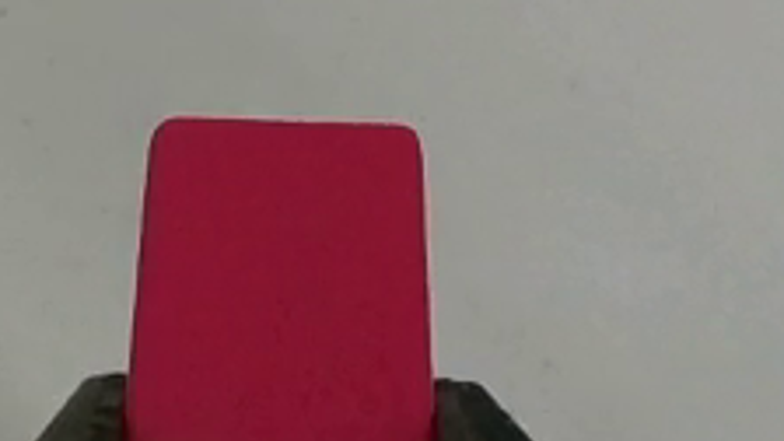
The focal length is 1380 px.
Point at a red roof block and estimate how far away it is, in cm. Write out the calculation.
Position in the image: (281, 351)
Edge pixels: (131, 365), (428, 365)
Apparent size = 428 - 131 = 297 px
Real size ~ 2.9 cm
Distance from the camera = focal length * real size / apparent size = 1380 * 2.9 / 297 = 13.5 cm
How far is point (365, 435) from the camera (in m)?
0.13
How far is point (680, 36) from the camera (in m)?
0.45
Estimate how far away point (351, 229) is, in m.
0.14
